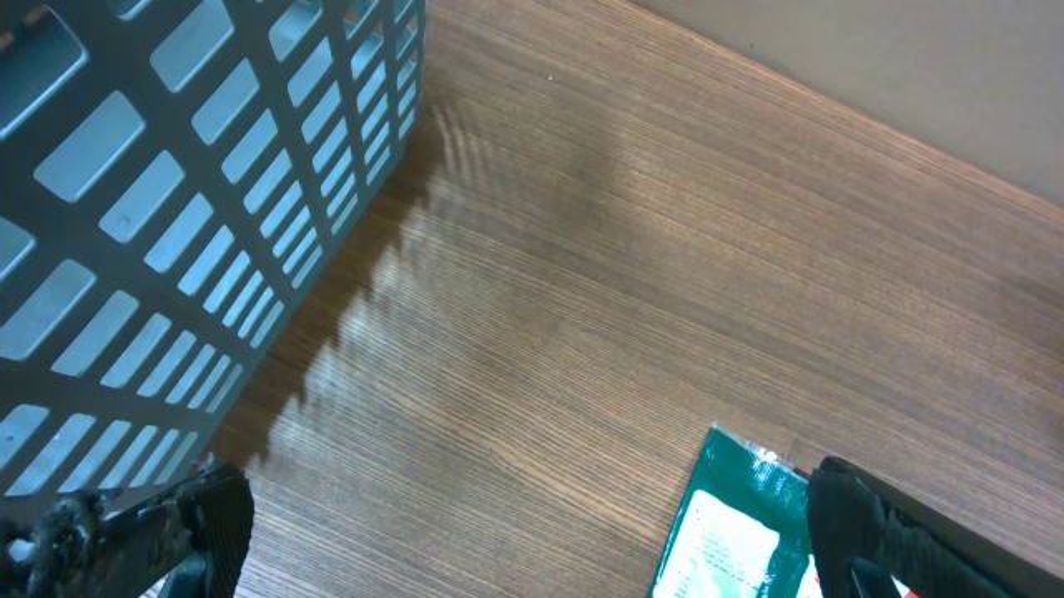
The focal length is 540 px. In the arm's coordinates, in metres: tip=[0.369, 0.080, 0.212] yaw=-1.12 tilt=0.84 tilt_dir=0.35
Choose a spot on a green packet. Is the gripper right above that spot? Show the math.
Green packet: pixel (737, 553)
Where the gripper would land: (487, 504)
Offset right in the picture ≈ 0.140 m
Offset up in the picture ≈ -0.025 m
Picture right, in the arm's axes = (cos(yaw), sin(yaw)) = (cos(-1.12), sin(-1.12)) = (0.436, -0.900)
Picture up, in the arm's axes = (-sin(yaw), cos(yaw)) = (0.900, 0.436)
Move = offset right × picture right + offset up × picture up = 0.140 × (0.436, -0.900) + (-0.025) × (0.900, 0.436) = (0.039, -0.137) m
Goal = tip + move = (0.369, 0.080) + (0.039, -0.137) = (0.408, -0.057) m
Distance to move = √(0.039² + (-0.137)²) = 0.142 m
Lined up (within 0.02 m)? 0.142 ≥ 0.02, so no
